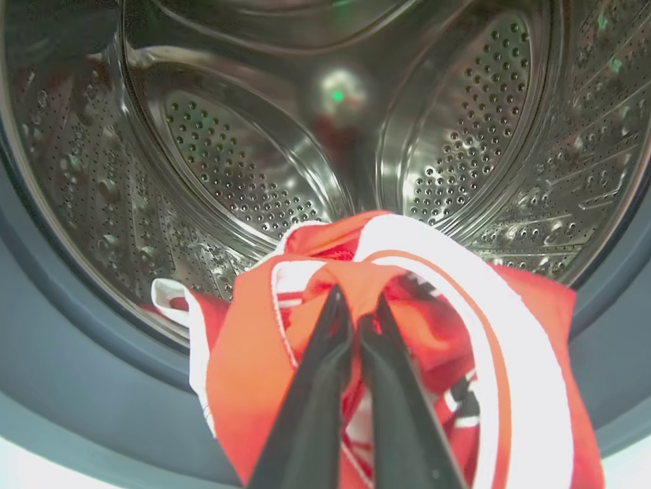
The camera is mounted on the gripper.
Q: How far away does the surface at <12, 456> sit from the point where this was shot?
a) 0.168 metres
b) 0.319 metres
c) 0.607 metres
A: a
Q: How far is the surface at <154, 343> from me, looking through this camera?
a) 0.068 metres
b) 0.215 metres
c) 0.121 metres
A: b
Q: Who's farther from the camera here, the surface at <496, 113> or the surface at <136, 323>?
a) the surface at <496, 113>
b) the surface at <136, 323>
A: a
Q: Does the surface at <187, 20> fall at a range of less than 0.3 metres from the camera?
a) No
b) Yes
A: a
Q: How far does the surface at <12, 456> sit from the surface at <276, 143>?
a) 0.378 metres
b) 0.175 metres
c) 0.119 metres
d) 0.257 metres
A: a
Q: Which is closer to where the photo was taken from, the surface at <276, 143> or the surface at <645, 375>?
a) the surface at <645, 375>
b) the surface at <276, 143>
A: a
